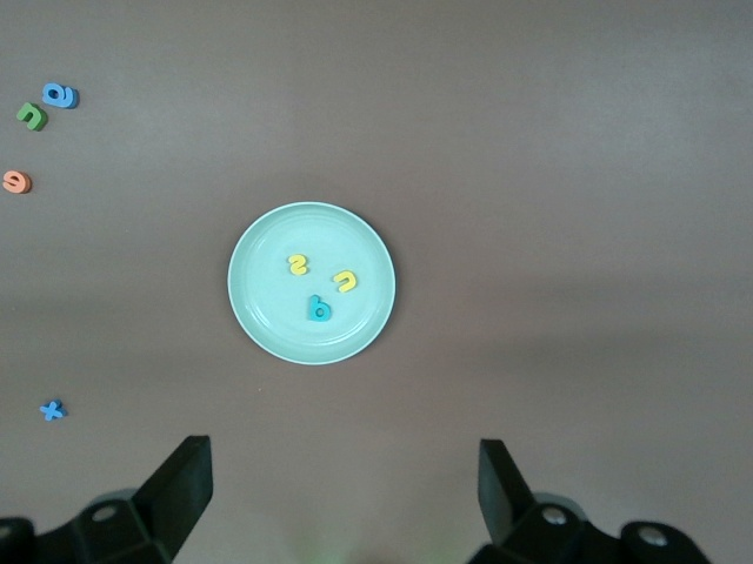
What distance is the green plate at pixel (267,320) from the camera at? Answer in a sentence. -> Relative to the camera, the green plate at pixel (267,320) sits at a depth of 566 millimeters.
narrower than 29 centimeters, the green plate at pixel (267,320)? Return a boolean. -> true
